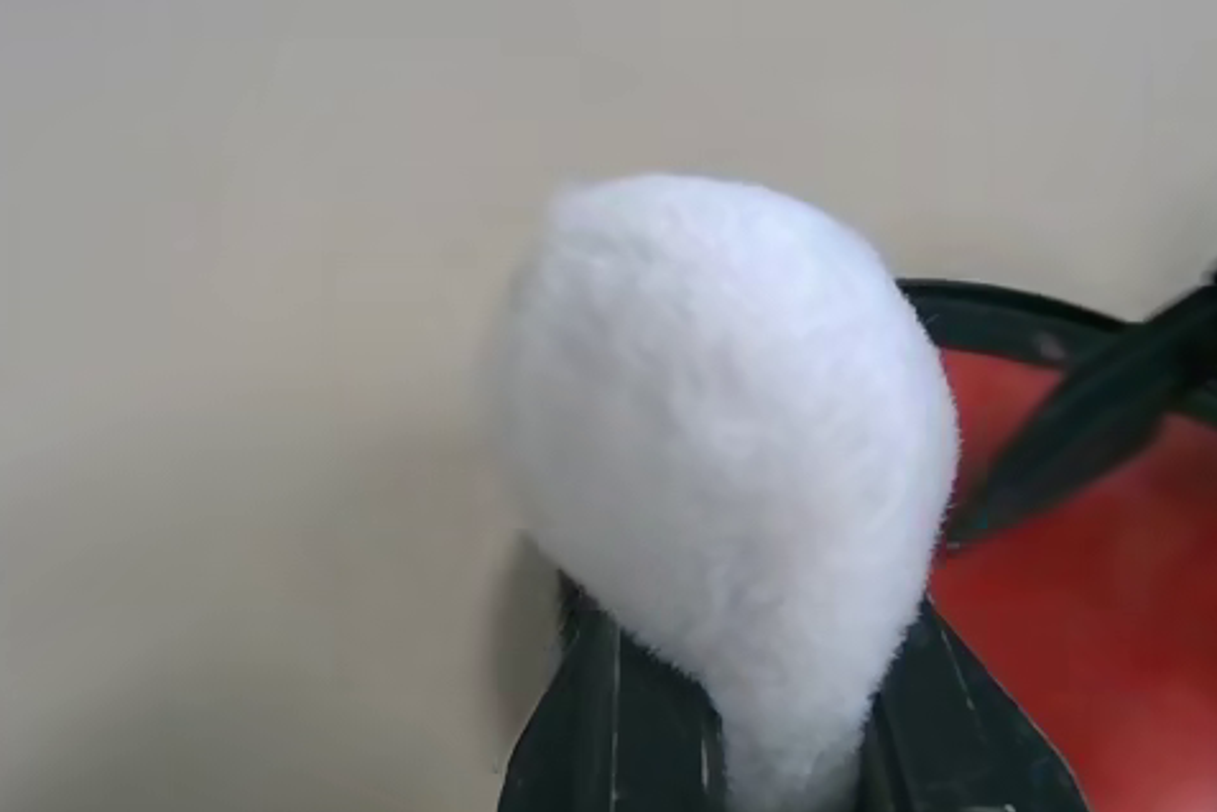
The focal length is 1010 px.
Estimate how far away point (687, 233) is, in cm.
6.6
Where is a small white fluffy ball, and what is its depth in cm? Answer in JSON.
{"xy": [725, 450], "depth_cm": 6.4}
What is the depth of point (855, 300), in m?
0.068
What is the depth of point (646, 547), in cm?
6.7
